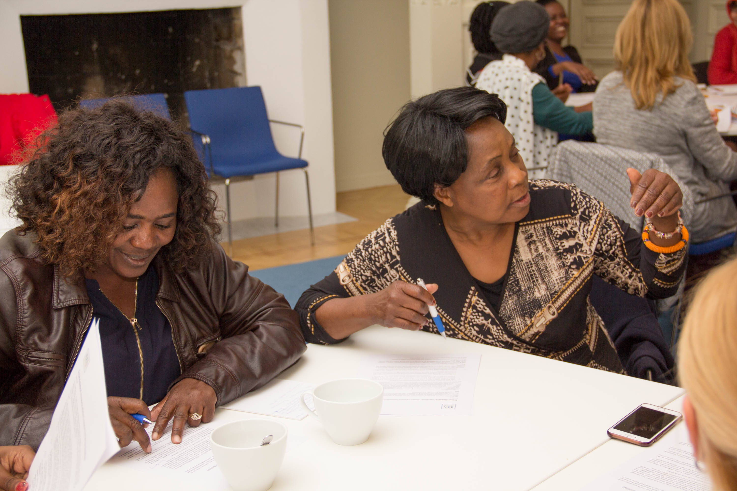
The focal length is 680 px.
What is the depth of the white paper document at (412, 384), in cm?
123.0
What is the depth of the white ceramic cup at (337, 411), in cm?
100.9
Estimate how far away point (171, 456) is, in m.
1.021
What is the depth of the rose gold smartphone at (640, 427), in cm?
102.1
